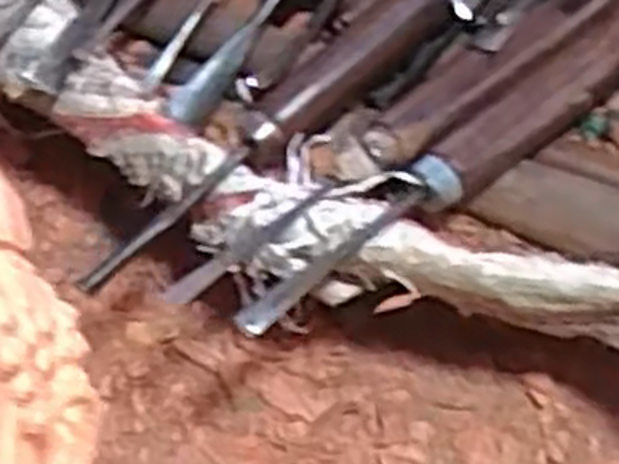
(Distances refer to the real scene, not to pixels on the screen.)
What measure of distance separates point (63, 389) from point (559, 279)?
15.6cm

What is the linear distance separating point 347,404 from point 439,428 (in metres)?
0.03

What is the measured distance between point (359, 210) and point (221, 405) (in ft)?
0.31

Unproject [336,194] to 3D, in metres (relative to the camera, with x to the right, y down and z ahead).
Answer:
(0.008, -0.012, 0.323)

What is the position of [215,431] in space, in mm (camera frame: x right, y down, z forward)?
(-32, 68, 367)

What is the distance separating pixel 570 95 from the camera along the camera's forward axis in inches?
13.02

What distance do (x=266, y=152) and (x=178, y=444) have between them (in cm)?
10.6

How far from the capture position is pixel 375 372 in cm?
37.2

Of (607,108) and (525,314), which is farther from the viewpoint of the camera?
(607,108)

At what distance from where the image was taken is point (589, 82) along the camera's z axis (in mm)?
335

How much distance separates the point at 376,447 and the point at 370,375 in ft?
0.08

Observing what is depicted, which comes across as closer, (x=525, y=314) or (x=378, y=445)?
(x=525, y=314)

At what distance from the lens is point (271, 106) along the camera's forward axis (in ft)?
1.11

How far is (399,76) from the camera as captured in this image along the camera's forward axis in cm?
35.2

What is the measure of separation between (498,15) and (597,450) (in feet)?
0.49

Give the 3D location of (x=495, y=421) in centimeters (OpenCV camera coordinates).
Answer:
(6.3, 6.4, 36.3)

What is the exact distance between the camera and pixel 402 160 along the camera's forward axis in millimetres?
324

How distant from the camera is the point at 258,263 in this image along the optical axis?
1.082 ft

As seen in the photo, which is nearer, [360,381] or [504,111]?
[504,111]

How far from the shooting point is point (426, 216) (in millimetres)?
321

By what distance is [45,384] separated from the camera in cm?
20.2
